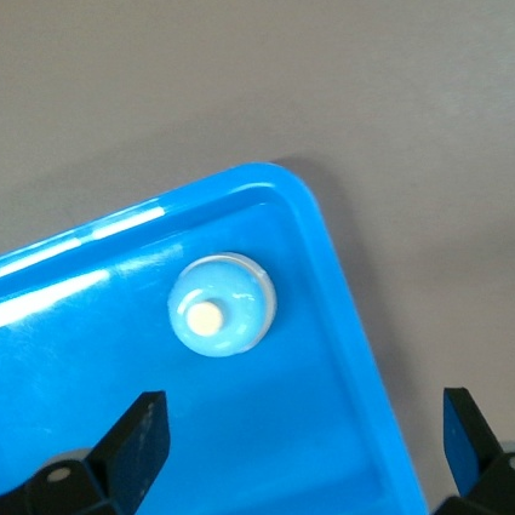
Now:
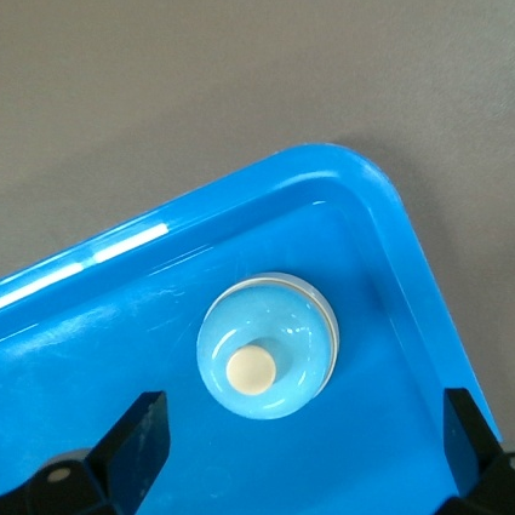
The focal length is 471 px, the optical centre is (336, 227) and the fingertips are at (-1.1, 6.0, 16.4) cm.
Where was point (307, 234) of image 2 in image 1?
[256, 226]
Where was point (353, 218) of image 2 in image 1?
[287, 217]
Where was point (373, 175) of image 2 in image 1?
[300, 188]
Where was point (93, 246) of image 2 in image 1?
[94, 226]
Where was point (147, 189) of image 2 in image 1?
[140, 185]
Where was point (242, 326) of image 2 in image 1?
[201, 288]
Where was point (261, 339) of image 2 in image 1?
[214, 298]
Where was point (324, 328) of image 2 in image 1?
[262, 296]
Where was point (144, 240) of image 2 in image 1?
[134, 224]
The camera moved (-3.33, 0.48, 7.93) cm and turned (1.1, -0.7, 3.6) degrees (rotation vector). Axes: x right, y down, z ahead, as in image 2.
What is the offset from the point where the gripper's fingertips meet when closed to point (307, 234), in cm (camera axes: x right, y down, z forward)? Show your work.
Same point in image 1: (256, 226)
Lens distortion: small
Corrected for the turn = (256, 226) rotated by (-1.1, 0.7, -3.6) degrees = (262, 240)
Disparity in x = 262 - 307 = -45 px
Pixels from centre = 262 - 336 = -74 px
Depth = (focal length * move right - pixels from centre * move ahead) / disparity = (471 * (-3.33) - (-74) * 7.93) / (-45) = (-1568.43 - (-586.82)) / (-45) = -981.61 / (-45) = 21.8 cm
Right of the camera = (x - centre x) * depth / focal length = (307 - 336) * 21.8 / 471 = -1.3 cm
Down from the camera = (y - centre y) * depth / focal length = (234 - 227) * 21.8 / 471 = 0.3 cm
Offset = (right, down, depth) - fingertips = (-1.3, 0.3, 21.8) - (-1.1, 6.0, 16.4) = (-0.2, -5.7, 5.4) cm
Would closing now pinch that exact spot? no
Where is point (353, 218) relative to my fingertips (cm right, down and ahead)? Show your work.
Same point in image 1: (287, 217)
Lens distortion: small
Corrected for the turn = (287, 217) rotated by (-1.1, 0.7, -3.6) degrees = (293, 229)
Disparity in x = 293 - 353 = -60 px
Pixels from centre = 293 - 336 = -43 px
Depth = (focal length * move right - pixels from centre * move ahead) / disparity = (471 * (-3.33) - (-43) * 7.93) / (-60) = (-1568.43 - (-340.99)) / (-60) = -1227.44 / (-60) = 20.5 cm
Right of the camera = (x - centre x) * depth / focal length = (353 - 336) * 20.5 / 471 = 0.7 cm
Down from the camera = (y - centre y) * depth / focal length = (218 - 227) * 20.5 / 471 = -0.4 cm
Offset = (right, down, depth) - fingertips = (0.7, -0.4, 20.5) - (-1.1, 6.0, 16.4) = (1.8, -6.4, 4.1) cm
Would closing now pinch that exact spot? no
